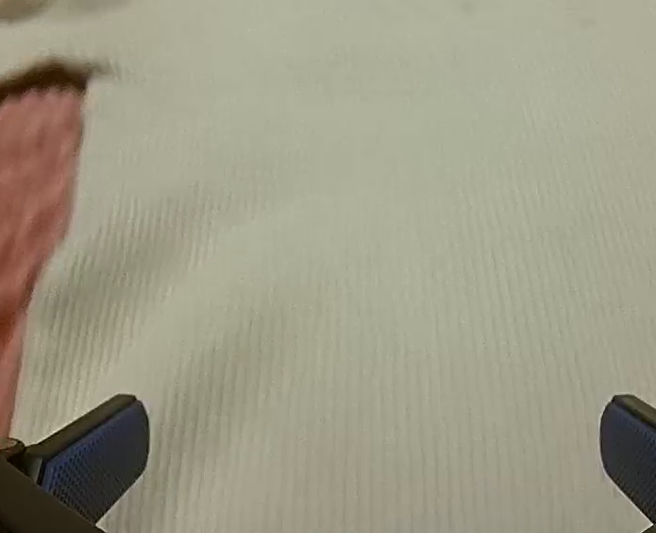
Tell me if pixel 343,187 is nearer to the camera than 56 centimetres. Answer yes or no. Yes.
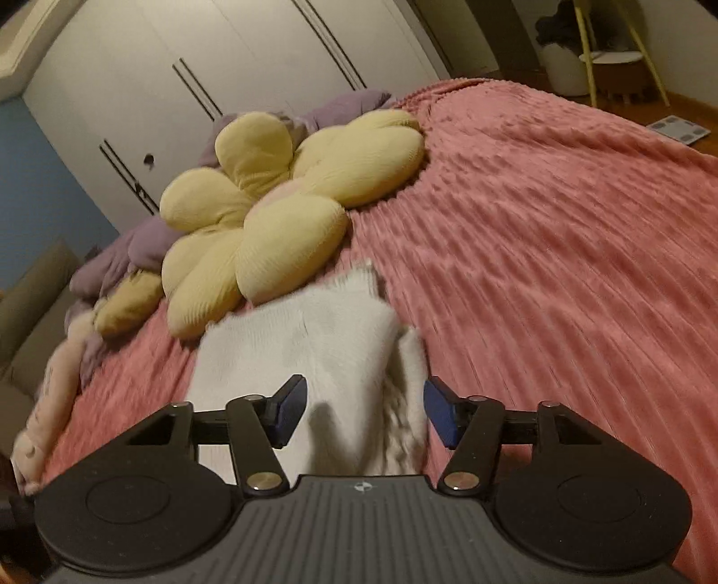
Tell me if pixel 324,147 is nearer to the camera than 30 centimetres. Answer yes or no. No.
